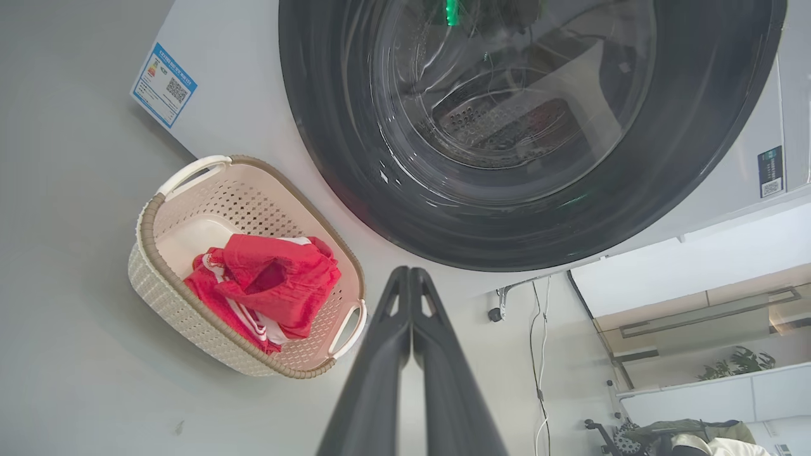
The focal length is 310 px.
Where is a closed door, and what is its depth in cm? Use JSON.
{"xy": [330, 158], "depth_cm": 41.3}
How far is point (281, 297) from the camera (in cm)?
36.6
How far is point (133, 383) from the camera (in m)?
0.34
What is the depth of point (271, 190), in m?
0.46
